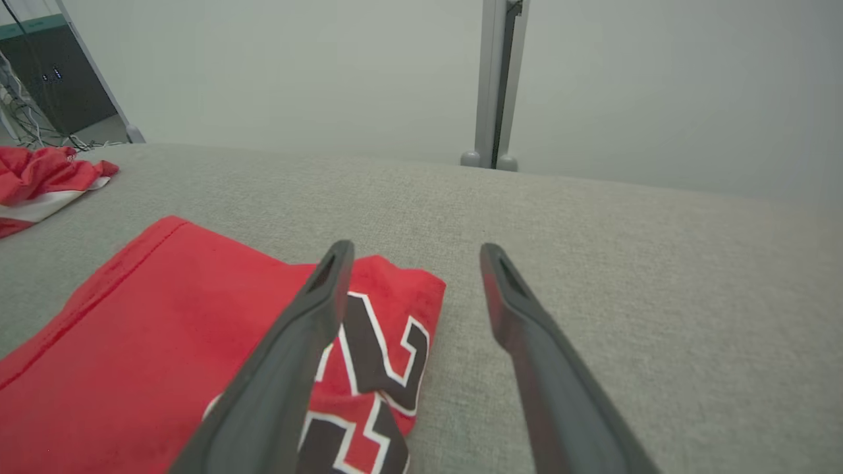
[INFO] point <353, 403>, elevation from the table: 34 mm
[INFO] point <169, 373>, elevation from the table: 30 mm
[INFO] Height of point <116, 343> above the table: 28 mm
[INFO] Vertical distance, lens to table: 158 mm
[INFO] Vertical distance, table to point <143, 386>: 32 mm
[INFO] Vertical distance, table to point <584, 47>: 68 mm
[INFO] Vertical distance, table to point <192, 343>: 28 mm
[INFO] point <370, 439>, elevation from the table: 27 mm
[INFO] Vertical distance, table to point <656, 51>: 69 mm
